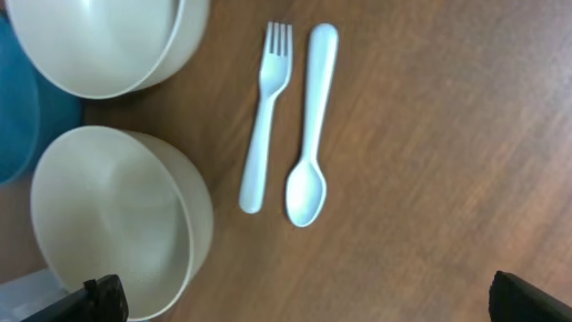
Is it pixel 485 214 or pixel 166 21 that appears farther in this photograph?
pixel 166 21

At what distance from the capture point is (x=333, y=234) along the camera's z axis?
305 millimetres

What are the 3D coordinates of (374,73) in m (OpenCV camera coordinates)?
(0.068, -0.066, 0.272)

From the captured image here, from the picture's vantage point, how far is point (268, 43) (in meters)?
0.291

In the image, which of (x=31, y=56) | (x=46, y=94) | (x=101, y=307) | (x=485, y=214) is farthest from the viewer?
(x=46, y=94)

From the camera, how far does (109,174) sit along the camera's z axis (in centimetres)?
36.2

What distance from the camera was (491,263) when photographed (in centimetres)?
26.6

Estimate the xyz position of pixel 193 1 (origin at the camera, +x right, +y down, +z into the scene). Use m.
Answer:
(-0.064, -0.111, 0.253)

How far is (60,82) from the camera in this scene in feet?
0.960

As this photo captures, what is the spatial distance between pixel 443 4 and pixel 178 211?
287 millimetres

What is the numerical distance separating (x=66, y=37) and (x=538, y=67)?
373 millimetres

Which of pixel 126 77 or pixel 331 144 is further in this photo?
pixel 126 77

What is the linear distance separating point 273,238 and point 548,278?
21.6 cm

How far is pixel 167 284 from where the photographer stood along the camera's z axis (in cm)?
34.2

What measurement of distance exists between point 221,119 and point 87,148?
4.83 inches

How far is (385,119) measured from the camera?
0.275 meters

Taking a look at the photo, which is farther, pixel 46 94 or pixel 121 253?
pixel 121 253

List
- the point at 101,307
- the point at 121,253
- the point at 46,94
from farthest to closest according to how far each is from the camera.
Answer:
the point at 121,253 > the point at 46,94 > the point at 101,307

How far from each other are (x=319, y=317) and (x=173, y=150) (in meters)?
0.196

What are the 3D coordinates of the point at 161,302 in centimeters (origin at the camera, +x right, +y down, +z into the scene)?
(-10.8, 12.4, 31.6)

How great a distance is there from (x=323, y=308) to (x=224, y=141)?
173 mm

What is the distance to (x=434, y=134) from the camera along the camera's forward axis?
265mm

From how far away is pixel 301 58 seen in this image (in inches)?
11.38
